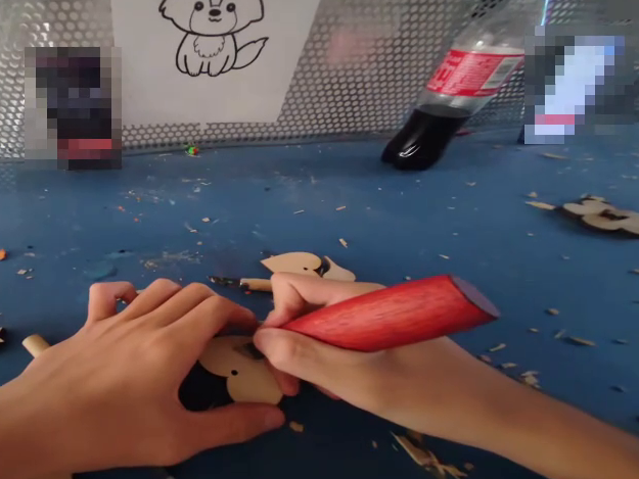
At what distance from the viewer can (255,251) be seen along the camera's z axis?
296mm

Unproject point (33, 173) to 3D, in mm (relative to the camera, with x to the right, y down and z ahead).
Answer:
(-335, -113, 305)

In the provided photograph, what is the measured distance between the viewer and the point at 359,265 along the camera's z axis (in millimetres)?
322

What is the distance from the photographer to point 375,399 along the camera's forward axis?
158 millimetres

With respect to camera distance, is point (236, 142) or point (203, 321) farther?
point (236, 142)

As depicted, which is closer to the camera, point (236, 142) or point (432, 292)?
point (432, 292)

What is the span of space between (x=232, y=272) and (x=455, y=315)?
0.161m

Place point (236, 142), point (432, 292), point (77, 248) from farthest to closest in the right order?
point (236, 142), point (77, 248), point (432, 292)

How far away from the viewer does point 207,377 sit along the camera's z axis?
0.612ft

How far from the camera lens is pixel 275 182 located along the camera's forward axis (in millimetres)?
410

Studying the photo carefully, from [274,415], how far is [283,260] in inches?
6.00

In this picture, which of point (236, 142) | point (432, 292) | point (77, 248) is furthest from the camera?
point (236, 142)

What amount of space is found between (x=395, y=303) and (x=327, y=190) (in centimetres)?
29.1

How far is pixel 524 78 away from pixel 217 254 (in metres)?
0.633

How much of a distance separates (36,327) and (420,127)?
482 mm

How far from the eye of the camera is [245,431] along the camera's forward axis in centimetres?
16.1

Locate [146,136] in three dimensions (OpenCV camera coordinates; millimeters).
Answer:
(-212, -185, 383)

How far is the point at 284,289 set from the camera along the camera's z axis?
0.188 m

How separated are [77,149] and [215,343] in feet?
1.180

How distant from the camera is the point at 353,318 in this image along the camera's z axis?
15.8cm

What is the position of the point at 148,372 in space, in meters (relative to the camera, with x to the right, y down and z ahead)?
(-0.073, 0.083, 0.134)

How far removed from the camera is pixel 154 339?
0.477 ft
